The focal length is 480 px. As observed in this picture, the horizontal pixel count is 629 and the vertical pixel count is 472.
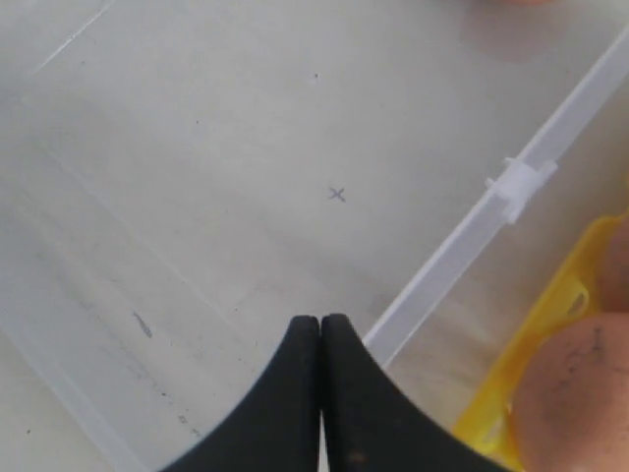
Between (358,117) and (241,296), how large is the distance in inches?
4.07

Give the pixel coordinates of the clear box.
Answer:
(462,247)

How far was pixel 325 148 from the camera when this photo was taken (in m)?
0.24

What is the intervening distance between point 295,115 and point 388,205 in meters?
0.07

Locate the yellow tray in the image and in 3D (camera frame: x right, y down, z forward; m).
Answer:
(512,363), at (0.068, 0.050, 0.167)

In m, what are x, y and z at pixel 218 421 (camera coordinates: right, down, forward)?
(-0.039, 0.085, 0.203)

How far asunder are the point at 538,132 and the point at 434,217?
2.52 inches

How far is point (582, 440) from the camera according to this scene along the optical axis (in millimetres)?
132

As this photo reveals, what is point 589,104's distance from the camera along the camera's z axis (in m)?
0.23

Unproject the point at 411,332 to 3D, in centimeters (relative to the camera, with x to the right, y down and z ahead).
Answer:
(4.2, 4.9, 20.5)

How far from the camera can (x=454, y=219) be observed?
21.9 centimetres

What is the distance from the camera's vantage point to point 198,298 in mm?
219

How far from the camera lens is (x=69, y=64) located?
0.871 ft

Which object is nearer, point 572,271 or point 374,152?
point 572,271

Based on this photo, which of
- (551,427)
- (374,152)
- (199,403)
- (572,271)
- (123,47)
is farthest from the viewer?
(123,47)

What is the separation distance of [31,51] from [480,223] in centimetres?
25.4

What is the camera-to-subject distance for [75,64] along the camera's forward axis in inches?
10.44

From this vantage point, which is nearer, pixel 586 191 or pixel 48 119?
pixel 586 191

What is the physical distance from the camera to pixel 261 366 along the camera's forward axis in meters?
0.21
